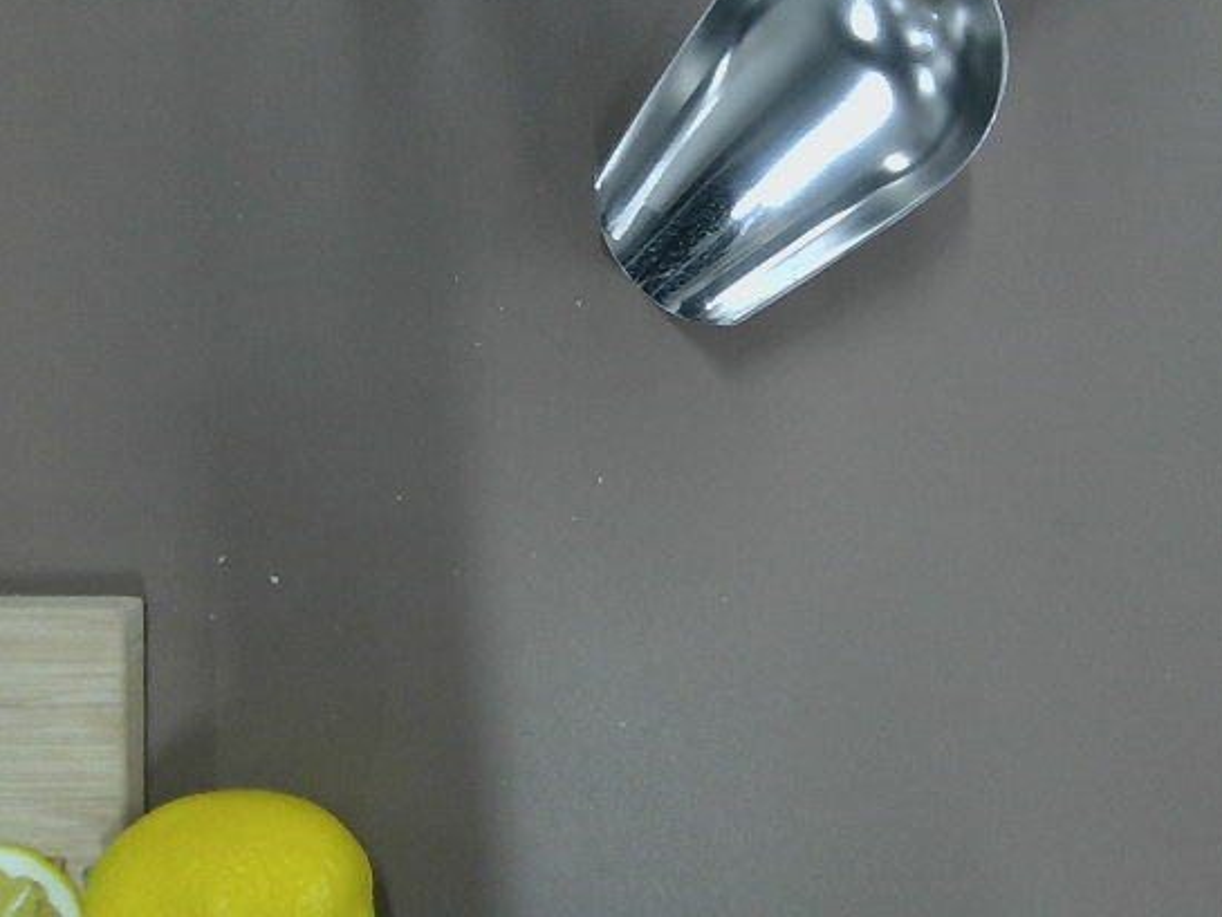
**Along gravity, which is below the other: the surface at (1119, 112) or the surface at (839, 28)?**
The surface at (1119, 112) is lower.

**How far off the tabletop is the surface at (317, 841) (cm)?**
Its height is 3.4 cm.

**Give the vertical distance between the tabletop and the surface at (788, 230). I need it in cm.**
It's 2.2 cm up.

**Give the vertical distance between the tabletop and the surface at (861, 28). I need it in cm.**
It's 2.4 cm up.

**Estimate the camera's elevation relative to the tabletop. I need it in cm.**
It's 36.9 cm up.

